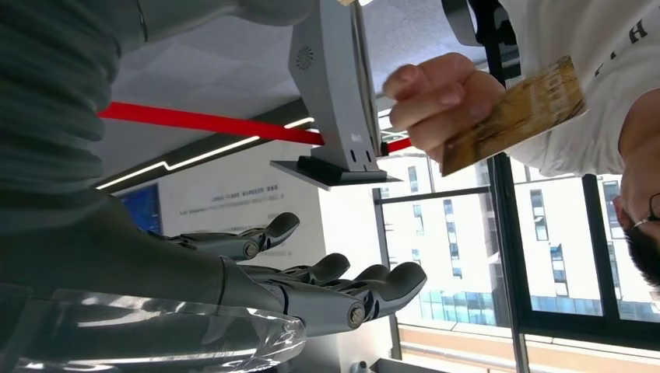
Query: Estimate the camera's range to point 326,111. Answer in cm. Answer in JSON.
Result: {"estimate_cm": 126.8}
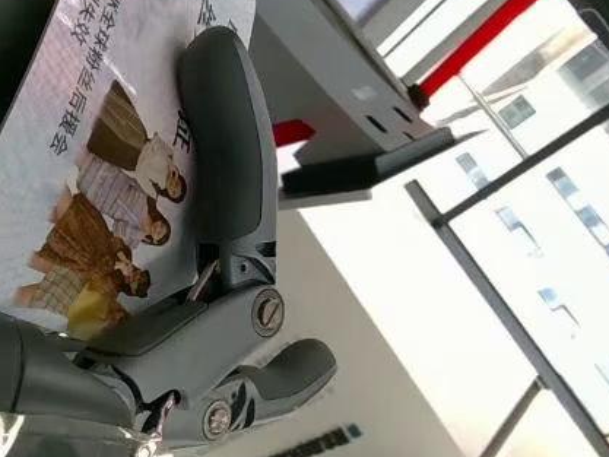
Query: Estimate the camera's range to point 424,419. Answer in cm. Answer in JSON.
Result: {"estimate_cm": 312.7}
